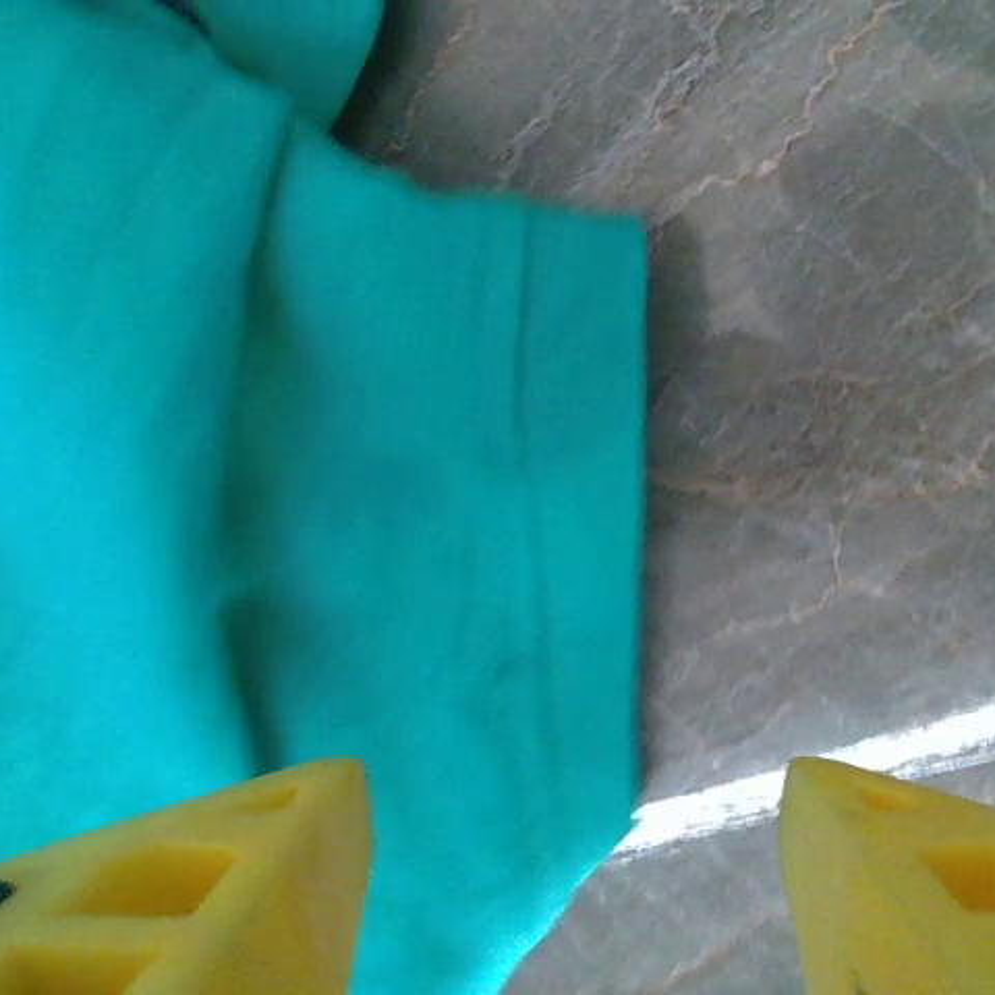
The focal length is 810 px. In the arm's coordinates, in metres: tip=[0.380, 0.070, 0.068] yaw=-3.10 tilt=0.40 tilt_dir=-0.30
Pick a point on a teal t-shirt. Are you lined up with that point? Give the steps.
Teal t-shirt: at (270, 423)
Spot straight below the gripper: (681, 615)
Offset right in the image ≈ -0.063 m
Offset up in the image ≈ 0.033 m
Image right, in the arm's axes = (cos(yaw), sin(yaw)) = (cos(-3.10), sin(-3.10)) = (-0.999, -0.042)
Image up, in the arm's axes = (-sin(yaw), cos(yaw)) = (0.042, -0.999)
Move = offset right × image right + offset up × image up = -0.063 × (-0.999, -0.042) + 0.033 × (0.042, -0.999) = (0.064, -0.030) m
New position = tip + move = (0.380, 0.070) + (0.064, -0.030) = (0.444, 0.040) m
Distance to move = √(0.064² + (-0.030)²) = 0.071 m
Lined up (within 0.02 m)? 0.071 ≥ 0.02, so no
